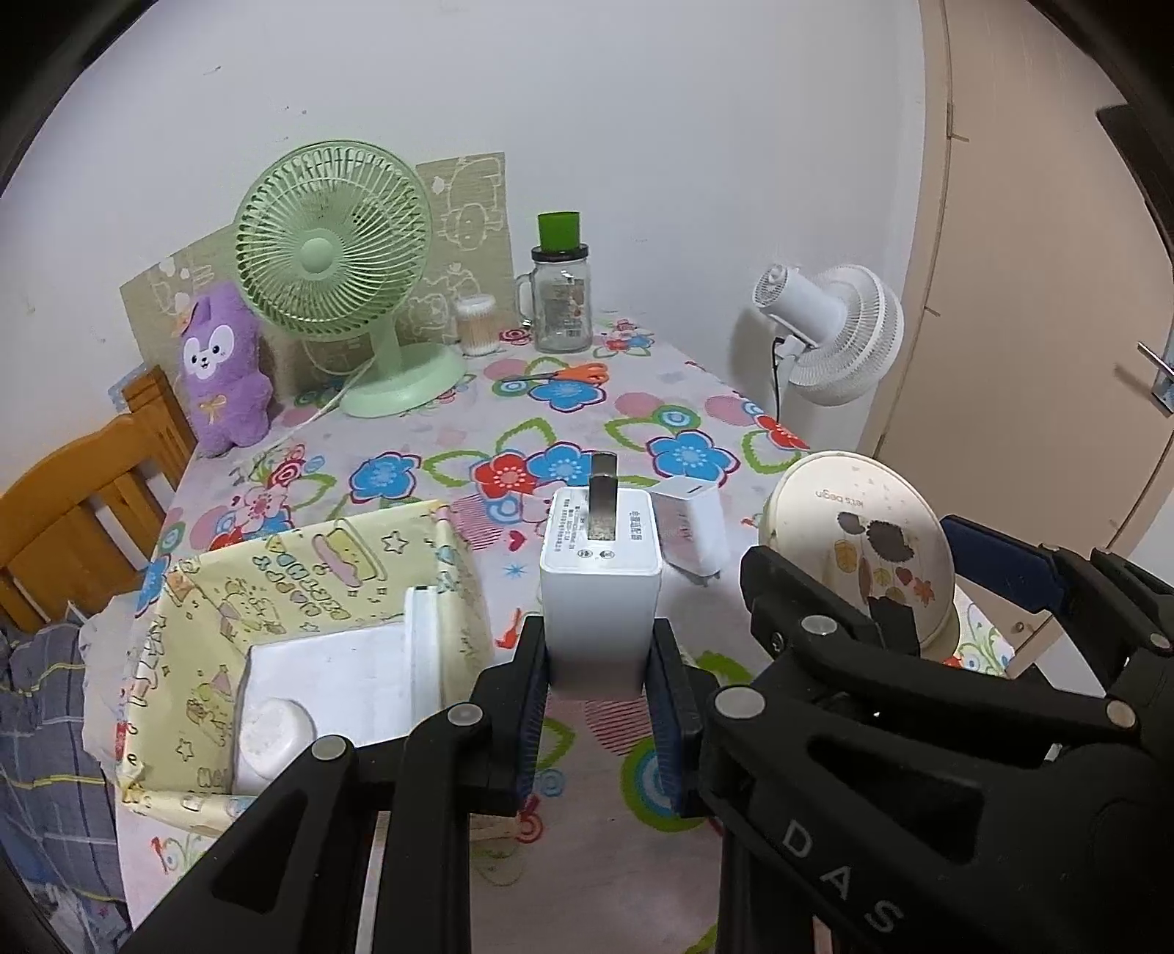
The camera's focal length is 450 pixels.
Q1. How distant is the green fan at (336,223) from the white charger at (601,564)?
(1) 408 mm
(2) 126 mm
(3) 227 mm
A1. 1

